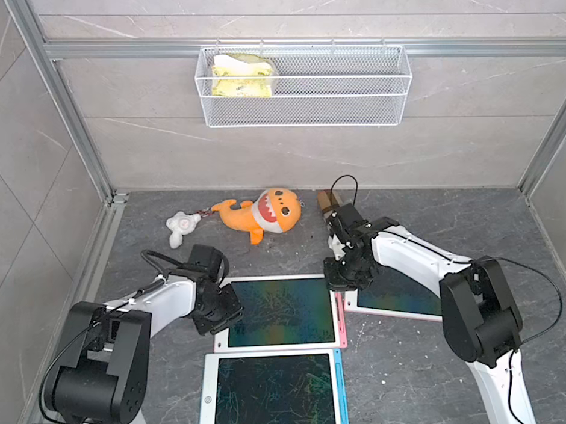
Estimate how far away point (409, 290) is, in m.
1.014
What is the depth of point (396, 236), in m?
0.738
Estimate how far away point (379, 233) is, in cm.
75.9
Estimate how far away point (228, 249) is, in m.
1.099
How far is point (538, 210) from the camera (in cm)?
124.5
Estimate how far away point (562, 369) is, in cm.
90.6
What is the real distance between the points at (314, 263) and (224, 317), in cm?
29.3
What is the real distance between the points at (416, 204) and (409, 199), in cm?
2.5
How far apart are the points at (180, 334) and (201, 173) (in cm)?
46.6
